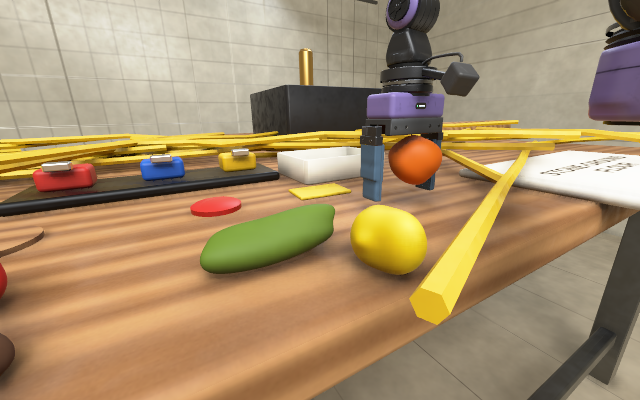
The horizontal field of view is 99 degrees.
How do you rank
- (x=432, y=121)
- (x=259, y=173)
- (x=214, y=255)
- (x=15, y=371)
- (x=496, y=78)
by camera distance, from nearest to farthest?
(x=15, y=371), (x=214, y=255), (x=432, y=121), (x=259, y=173), (x=496, y=78)

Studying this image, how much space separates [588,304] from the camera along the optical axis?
1.530 m

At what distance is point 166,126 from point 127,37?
79.8cm

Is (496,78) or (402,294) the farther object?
(496,78)

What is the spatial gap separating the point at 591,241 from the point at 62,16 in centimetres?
472.6

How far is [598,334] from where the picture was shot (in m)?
1.017

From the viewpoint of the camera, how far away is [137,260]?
0.842 feet

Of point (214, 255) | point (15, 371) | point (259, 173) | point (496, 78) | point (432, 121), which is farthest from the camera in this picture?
point (496, 78)

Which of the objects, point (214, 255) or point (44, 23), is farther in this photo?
point (44, 23)

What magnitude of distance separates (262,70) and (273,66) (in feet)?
0.472

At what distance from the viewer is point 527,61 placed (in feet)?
8.907

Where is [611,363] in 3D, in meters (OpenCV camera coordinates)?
(1.126, 0.631, 1.052)

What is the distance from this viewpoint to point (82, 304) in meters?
0.196

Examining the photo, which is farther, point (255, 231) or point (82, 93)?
point (82, 93)

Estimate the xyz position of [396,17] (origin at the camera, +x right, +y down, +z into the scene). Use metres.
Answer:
(0.089, -0.212, 0.317)

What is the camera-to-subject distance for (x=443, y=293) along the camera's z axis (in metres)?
0.120

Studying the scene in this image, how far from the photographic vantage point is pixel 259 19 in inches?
115.67

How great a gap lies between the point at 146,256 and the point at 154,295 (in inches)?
2.96

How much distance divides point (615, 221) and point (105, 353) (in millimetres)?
667

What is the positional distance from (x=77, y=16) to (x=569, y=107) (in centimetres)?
435.1

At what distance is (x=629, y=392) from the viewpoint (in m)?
1.048

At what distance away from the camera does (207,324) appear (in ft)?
0.574

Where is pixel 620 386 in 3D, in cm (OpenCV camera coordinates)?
(118.2, 73.4, 107.1)
